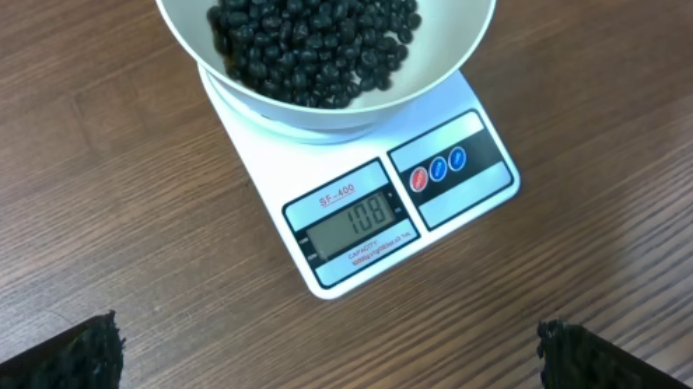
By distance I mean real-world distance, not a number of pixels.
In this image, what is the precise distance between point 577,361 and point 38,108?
1.064 ft

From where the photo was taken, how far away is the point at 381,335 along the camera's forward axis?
0.278 metres

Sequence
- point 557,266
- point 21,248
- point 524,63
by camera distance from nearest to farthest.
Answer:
point 21,248 → point 557,266 → point 524,63

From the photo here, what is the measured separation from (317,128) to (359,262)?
0.088 metres

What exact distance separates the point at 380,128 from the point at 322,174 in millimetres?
47

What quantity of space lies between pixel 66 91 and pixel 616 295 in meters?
0.384

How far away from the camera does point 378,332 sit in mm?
278

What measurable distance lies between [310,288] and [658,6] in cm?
34.9

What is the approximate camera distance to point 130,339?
0.263 metres

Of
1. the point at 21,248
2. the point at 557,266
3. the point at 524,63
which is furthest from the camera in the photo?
the point at 524,63

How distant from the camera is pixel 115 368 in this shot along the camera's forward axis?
9.5cm

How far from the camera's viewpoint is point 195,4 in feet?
0.790

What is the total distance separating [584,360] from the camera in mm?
87

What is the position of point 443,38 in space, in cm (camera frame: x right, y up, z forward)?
(5.4, 8.8, 25.2)

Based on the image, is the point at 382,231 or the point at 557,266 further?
the point at 557,266

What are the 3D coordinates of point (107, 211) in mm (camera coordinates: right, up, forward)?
(-147, -11, 277)

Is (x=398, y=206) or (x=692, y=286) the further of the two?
(x=692, y=286)

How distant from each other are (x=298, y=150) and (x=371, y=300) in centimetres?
10.2

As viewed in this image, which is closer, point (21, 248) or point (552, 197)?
point (21, 248)

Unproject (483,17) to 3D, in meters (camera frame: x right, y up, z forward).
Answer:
(0.066, 0.085, 0.215)

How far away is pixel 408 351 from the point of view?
0.912 feet

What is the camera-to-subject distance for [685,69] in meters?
0.345

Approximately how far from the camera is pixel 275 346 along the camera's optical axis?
270 millimetres
